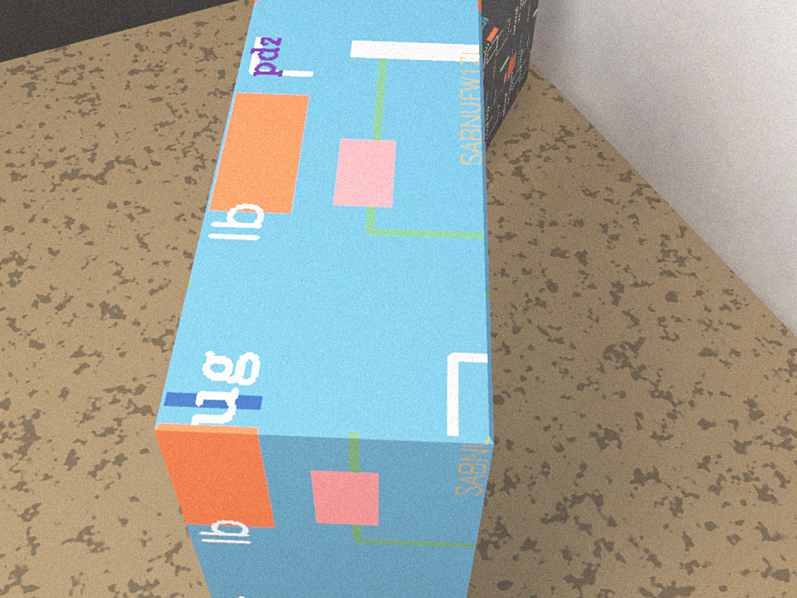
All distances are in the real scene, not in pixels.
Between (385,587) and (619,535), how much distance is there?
31.7 cm

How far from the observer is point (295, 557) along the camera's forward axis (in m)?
0.183

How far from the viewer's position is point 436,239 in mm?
174

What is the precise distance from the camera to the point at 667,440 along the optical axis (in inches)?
20.37

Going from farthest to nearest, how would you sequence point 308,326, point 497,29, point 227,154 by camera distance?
point 497,29 > point 227,154 > point 308,326

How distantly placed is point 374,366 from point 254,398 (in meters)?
0.020

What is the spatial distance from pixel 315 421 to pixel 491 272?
0.451 metres

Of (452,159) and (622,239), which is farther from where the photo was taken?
(622,239)

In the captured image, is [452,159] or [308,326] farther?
[452,159]

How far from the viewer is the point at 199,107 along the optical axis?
0.689m

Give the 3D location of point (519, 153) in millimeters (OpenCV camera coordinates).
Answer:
(84, -101, 664)

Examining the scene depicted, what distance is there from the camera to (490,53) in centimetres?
58.4

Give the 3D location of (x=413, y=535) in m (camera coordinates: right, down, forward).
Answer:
(0.003, 0.043, 0.173)

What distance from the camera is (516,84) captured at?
687mm

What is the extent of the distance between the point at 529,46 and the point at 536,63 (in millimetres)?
125

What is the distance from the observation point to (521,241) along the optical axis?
0.610 meters

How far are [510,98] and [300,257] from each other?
1.761 feet

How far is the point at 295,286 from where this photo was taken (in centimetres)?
16.7

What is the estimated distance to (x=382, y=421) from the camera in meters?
0.149

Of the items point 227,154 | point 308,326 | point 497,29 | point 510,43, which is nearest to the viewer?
point 308,326

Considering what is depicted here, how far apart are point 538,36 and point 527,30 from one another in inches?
5.27

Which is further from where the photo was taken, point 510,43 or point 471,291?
point 510,43

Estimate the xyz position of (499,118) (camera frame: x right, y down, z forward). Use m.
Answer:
(0.071, -0.127, 0.669)
